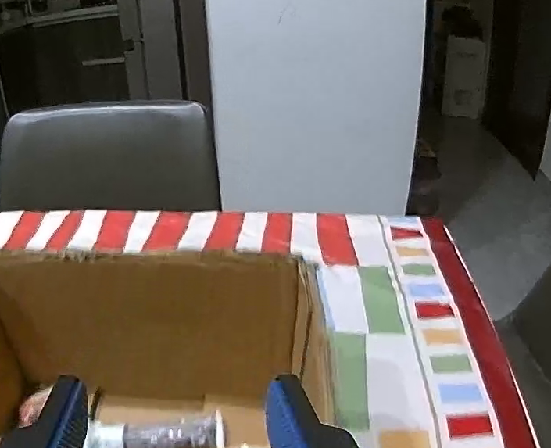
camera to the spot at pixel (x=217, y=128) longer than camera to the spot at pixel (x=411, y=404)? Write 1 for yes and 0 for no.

1

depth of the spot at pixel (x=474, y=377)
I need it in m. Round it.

The camera is 0.4 meters from the spot at pixel (x=474, y=377).

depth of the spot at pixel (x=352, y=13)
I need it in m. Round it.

Maybe 1.2 meters.

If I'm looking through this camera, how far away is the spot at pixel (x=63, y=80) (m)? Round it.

It's 3.2 meters away.

